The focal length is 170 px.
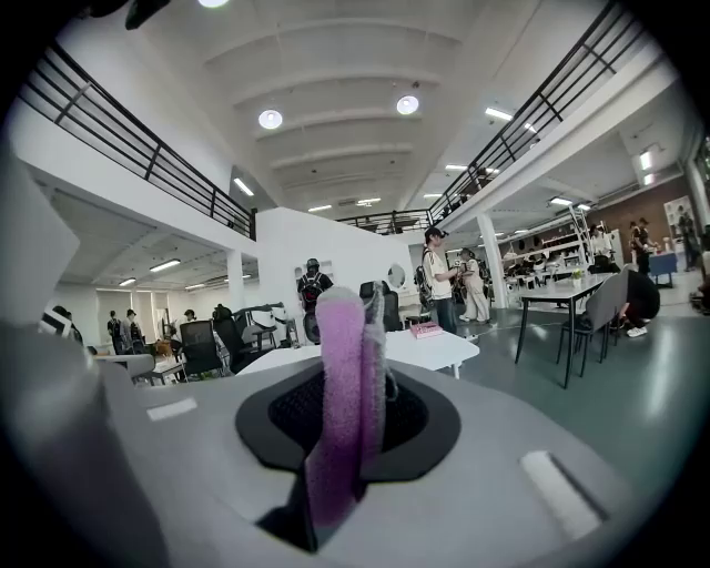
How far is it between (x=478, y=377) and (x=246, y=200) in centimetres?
858.2

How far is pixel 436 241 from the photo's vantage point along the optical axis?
1.918 meters

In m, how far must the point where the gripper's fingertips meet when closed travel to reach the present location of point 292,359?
0.967

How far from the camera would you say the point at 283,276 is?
398.2cm

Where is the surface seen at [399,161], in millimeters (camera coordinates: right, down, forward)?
(1952, -4901, 6105)

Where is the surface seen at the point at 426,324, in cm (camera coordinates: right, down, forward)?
(50.3, 32.1, 108.0)

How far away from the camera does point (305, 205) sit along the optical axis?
800.2cm

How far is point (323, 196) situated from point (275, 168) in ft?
8.902

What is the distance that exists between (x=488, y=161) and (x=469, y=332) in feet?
14.222

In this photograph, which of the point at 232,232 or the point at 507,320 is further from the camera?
the point at 232,232

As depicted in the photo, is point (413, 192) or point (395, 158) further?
point (413, 192)

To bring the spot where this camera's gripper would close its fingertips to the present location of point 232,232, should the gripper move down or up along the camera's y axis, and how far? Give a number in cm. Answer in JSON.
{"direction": "up", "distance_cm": 105.0}

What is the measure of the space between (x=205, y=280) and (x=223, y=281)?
83.0 cm

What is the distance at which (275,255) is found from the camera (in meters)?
4.062

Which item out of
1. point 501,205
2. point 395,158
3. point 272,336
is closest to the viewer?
point 272,336

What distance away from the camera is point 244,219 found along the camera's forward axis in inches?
157.23

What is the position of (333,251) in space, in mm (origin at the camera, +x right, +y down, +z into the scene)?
(-492, -651, 4052)

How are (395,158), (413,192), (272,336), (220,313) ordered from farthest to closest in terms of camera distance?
(413,192) → (395,158) → (272,336) → (220,313)

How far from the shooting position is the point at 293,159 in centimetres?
530.4

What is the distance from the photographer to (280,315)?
3.514 m

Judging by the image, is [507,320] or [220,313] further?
[507,320]

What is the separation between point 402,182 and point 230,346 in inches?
339.79

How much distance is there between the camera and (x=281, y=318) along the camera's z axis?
3529 mm

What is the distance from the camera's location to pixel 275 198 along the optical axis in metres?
6.035

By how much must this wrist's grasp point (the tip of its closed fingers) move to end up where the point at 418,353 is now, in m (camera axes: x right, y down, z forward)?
(0.316, 0.304, 0.619)

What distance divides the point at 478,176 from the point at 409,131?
3202 millimetres

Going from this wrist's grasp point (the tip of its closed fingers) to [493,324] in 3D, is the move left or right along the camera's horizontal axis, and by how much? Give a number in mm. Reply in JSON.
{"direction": "right", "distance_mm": 2750}
